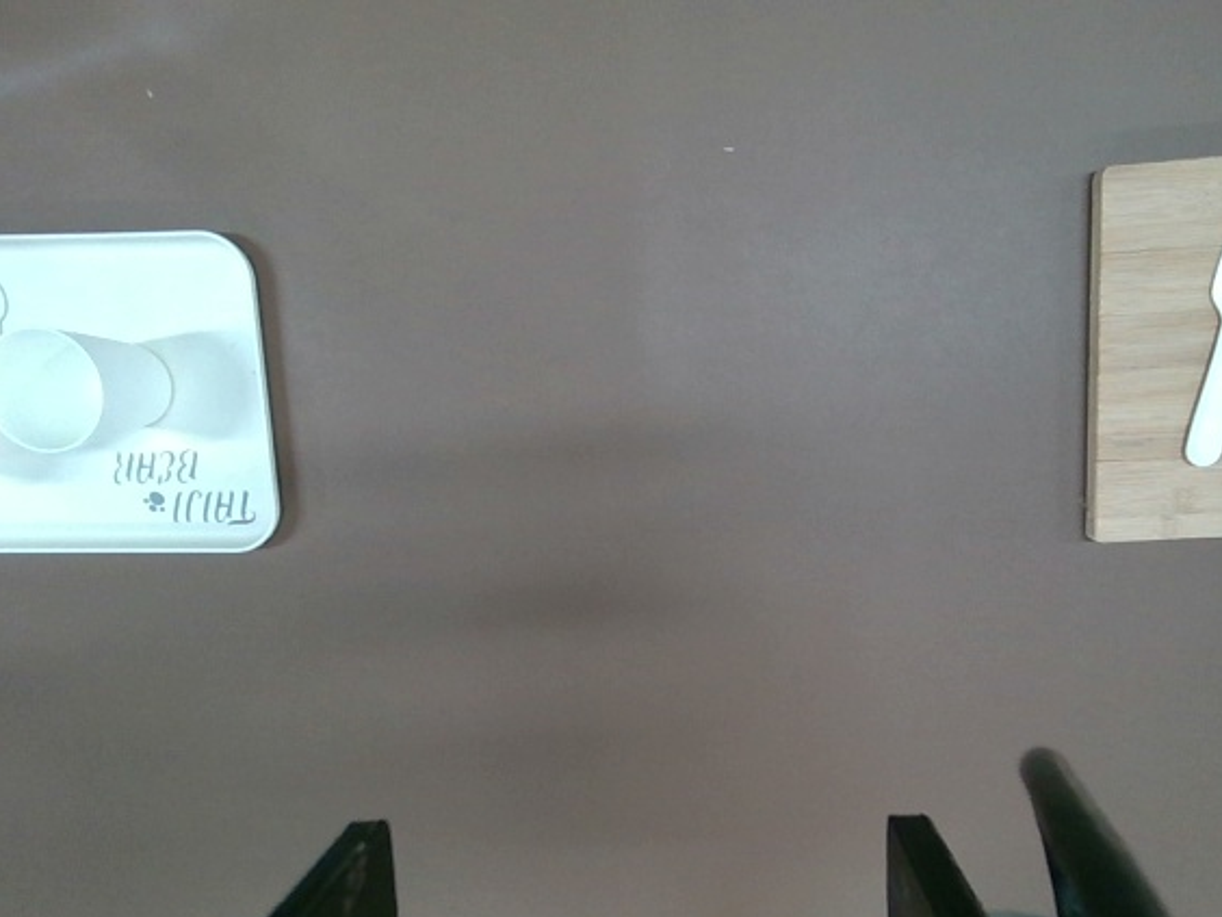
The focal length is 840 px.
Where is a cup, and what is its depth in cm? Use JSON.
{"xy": [63, 389], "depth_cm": 53.4}
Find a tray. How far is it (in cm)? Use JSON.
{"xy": [213, 302], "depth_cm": 57.0}
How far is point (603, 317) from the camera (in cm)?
56.1
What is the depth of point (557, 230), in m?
0.551
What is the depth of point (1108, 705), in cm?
59.3
